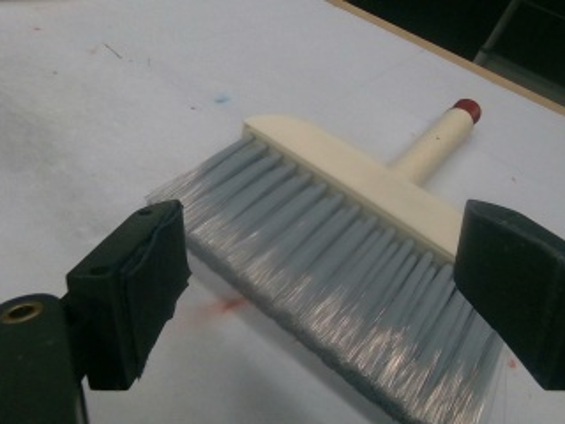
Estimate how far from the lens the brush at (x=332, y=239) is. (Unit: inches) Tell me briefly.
In camera coordinates, the brush at (x=332, y=239) has a depth of 6.7 in.

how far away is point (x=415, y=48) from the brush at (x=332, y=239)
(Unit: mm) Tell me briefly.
Going straight from the brush at (x=332, y=239) to point (x=415, y=48) covers 325 mm.

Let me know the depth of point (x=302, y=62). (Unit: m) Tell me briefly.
The range from the camera to point (x=302, y=62) is 0.322 m.

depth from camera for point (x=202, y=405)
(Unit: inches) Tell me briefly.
From the lens, point (x=202, y=405) is about 5.1 in away.

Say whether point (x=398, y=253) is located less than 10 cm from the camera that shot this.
No.

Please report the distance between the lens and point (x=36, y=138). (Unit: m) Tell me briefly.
The depth of point (x=36, y=138) is 0.192 m.

